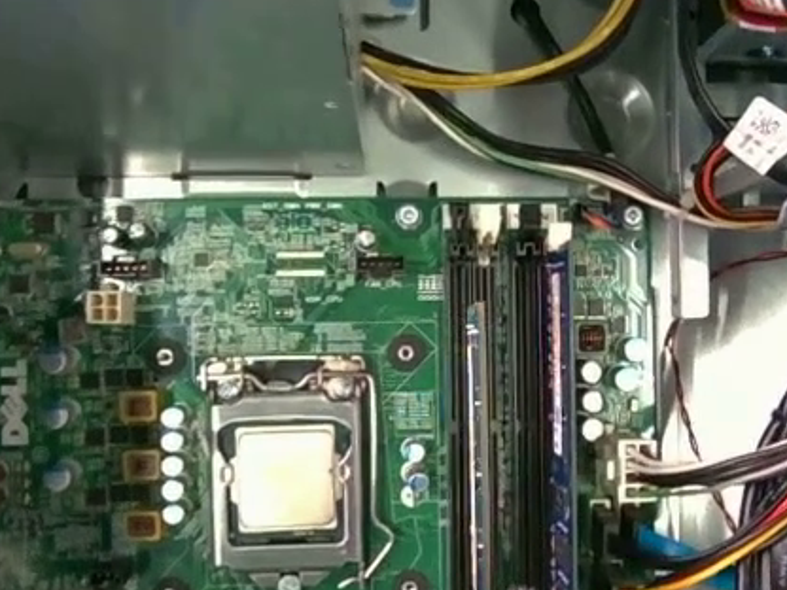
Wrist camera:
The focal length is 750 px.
- the CPU socket real width: 1.9 in
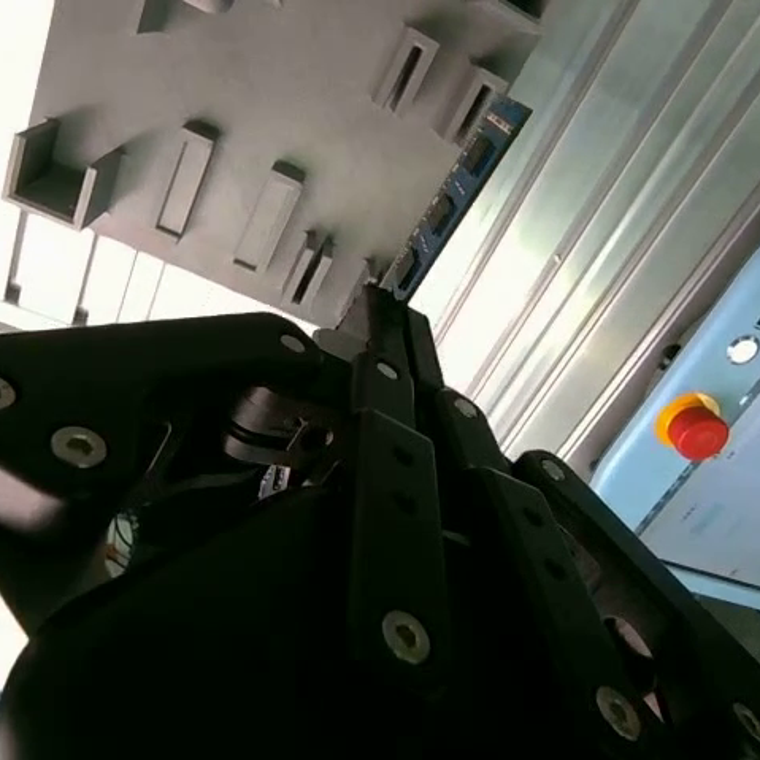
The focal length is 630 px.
- the grey holder block located at column 400, row 83 real width: 0.7 in
